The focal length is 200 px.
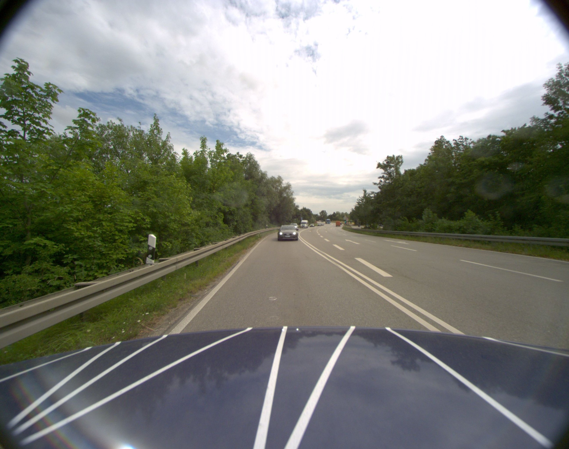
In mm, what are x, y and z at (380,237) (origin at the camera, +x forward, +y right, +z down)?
(23227, 10983, 1276)

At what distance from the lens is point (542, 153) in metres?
14.8

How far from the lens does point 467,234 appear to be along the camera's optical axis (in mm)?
12923

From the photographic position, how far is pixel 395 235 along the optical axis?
23.5 metres

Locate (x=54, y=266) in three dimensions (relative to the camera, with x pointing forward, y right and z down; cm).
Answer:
(434, -503, 85)

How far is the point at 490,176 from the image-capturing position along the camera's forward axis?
17.5 m

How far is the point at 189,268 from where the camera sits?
215 inches

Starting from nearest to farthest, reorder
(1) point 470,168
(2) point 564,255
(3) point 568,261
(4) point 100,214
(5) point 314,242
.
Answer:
(4) point 100,214 → (3) point 568,261 → (2) point 564,255 → (5) point 314,242 → (1) point 470,168

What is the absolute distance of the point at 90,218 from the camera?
508 centimetres

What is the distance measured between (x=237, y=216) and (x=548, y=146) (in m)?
25.7

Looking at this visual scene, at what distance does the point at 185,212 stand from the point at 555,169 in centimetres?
2691

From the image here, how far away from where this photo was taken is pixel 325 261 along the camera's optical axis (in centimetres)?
865

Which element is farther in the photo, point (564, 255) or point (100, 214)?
point (564, 255)

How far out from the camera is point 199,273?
605cm

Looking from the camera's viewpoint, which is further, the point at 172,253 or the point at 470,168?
the point at 470,168

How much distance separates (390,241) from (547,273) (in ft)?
40.4

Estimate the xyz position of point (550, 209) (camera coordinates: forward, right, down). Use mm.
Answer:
(10180, 13495, -868)

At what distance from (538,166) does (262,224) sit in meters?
31.4

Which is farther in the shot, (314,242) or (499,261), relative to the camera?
(314,242)

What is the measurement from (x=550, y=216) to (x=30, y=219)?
777 inches

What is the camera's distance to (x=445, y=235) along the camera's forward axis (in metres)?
14.8

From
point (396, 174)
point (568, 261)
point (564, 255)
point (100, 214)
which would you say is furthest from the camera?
point (396, 174)

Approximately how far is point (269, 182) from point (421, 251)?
3034 cm
